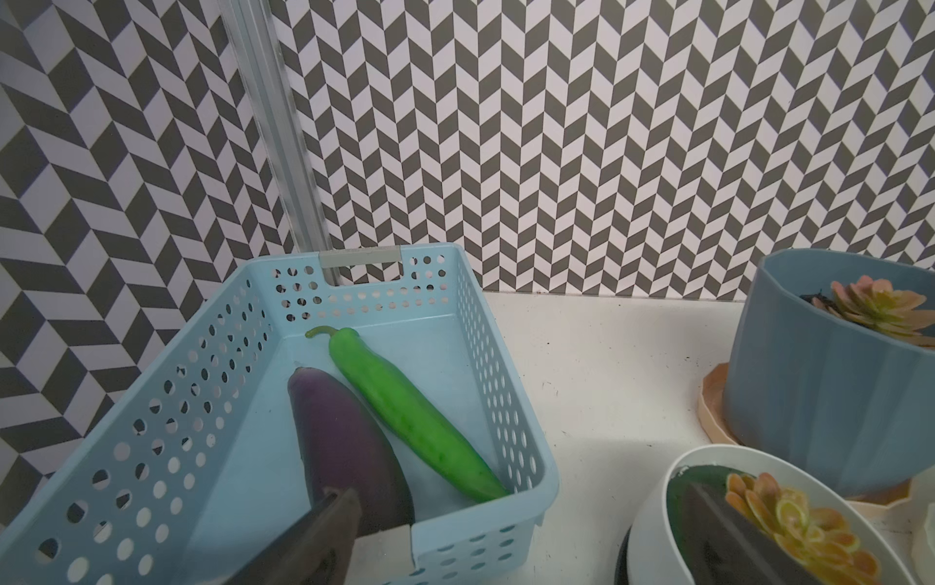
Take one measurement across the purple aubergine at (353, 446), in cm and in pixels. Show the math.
Real size ~ 5.8 cm
Opposite edges: (302, 459), (386, 438)
Apparent size = sqrt((386 - 302)**2 + (459 - 438)**2) = 87 px
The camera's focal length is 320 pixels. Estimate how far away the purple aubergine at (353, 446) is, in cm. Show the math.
Distance = focal length * real size / apparent size = 320 * 5.8 / 87 = 21.3 cm
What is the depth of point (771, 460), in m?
0.174
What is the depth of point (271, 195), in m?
0.412
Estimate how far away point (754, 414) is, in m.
0.241
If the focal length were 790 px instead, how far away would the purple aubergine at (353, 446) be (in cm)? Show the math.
Distance = focal length * real size / apparent size = 790 * 5.8 / 87 = 52.7 cm
